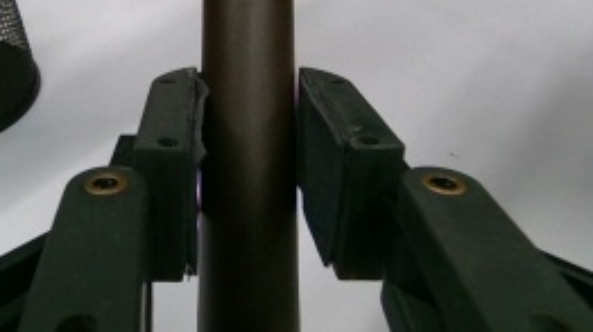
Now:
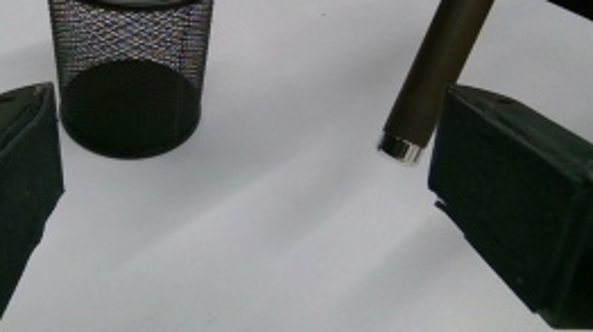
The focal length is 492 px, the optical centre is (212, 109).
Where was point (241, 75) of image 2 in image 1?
[96, 37]
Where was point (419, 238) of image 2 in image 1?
hidden
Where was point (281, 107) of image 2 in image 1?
[137, 65]
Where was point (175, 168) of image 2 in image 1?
[0, 149]
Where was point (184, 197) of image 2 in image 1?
[4, 180]
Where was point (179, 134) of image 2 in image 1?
[5, 110]
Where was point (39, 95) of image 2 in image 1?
on the gripper
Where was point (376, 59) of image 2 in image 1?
out of view
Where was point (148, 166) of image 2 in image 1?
out of view
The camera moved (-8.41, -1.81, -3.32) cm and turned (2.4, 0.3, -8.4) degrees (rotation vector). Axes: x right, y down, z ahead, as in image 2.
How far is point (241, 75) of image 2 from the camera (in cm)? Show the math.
In image 1: (96, 37)
Lens distortion: small
With the camera's turn undone = (96, 37) rotated by (-2.4, -0.3, 8.4) degrees = (104, 42)
Shift in x = 104 - 241 = -137 px
Pixels from centre = 104 - 212 = -108 px
Depth = (focal length · move right - pixels from centre · move ahead) / shift = (492 · (-8.41) - (-108) · (-3.32)) / (-137) = (-4137.72 - 358.56) / (-137) = -4496.28 / (-137) = 32.8 cm
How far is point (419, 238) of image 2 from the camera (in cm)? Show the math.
In image 1: hidden, so can't triangulate
Depth ≈ 24.9 cm
